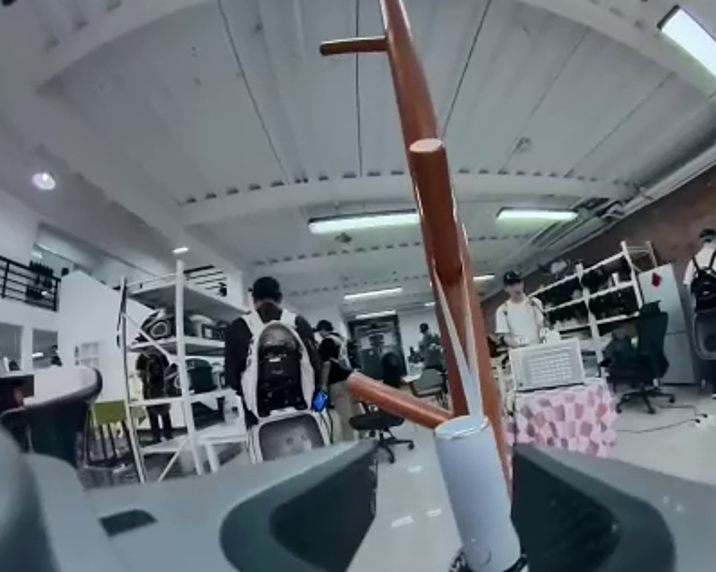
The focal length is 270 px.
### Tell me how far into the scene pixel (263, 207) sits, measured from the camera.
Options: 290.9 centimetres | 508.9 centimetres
290.9 centimetres

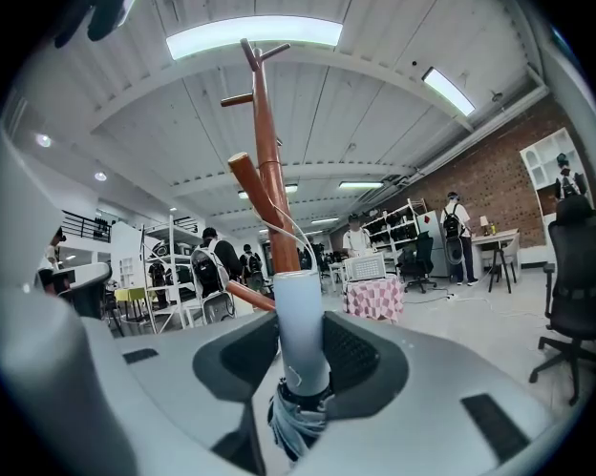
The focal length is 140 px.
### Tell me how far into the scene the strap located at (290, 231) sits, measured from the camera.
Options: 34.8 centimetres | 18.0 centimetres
18.0 centimetres

